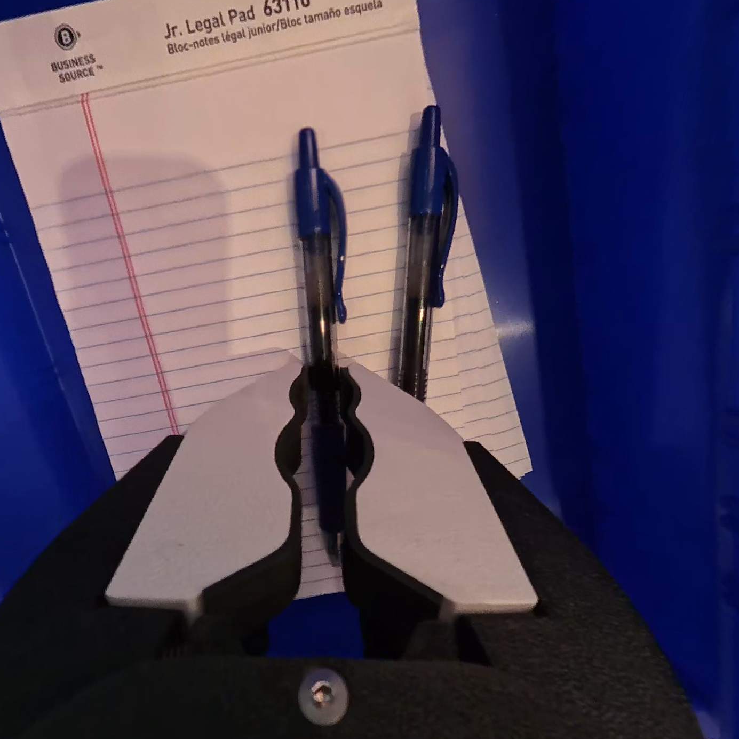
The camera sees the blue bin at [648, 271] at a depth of 12.8cm.
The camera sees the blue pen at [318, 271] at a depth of 13.3cm.
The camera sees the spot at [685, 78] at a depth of 10.9cm.
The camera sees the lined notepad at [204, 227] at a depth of 13.5cm.
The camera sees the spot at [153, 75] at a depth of 12.6cm.
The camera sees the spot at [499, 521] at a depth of 7.8cm.
